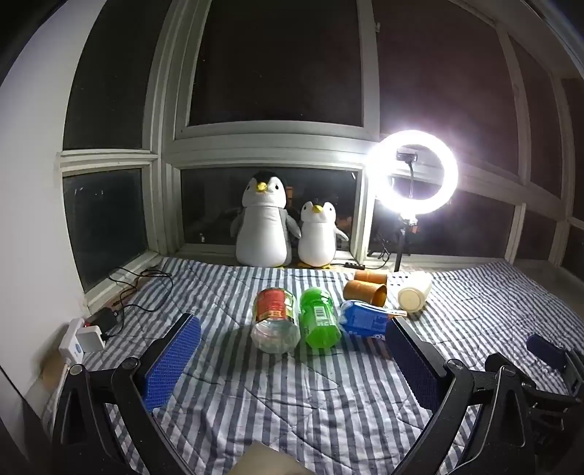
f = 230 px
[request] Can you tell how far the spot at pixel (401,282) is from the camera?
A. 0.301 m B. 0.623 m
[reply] B
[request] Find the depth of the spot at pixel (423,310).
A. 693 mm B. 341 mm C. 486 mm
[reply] C
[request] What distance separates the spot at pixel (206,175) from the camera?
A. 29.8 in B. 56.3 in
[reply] A
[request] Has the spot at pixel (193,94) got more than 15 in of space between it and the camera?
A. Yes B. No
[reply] A
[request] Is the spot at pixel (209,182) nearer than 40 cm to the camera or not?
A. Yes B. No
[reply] B
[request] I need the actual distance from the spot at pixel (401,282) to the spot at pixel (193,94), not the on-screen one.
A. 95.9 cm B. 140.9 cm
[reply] A
